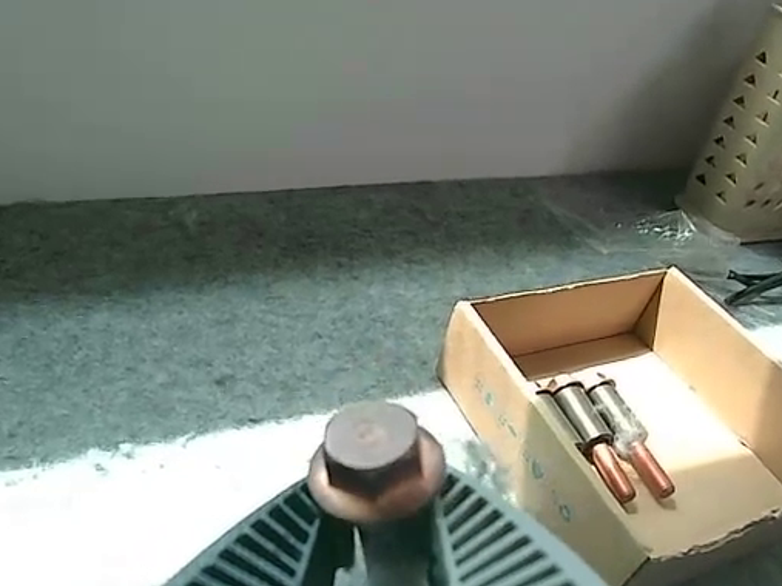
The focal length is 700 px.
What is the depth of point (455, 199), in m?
0.52
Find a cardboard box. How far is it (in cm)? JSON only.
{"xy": [764, 461], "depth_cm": 37.0}
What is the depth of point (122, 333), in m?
0.36
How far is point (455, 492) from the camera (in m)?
0.11
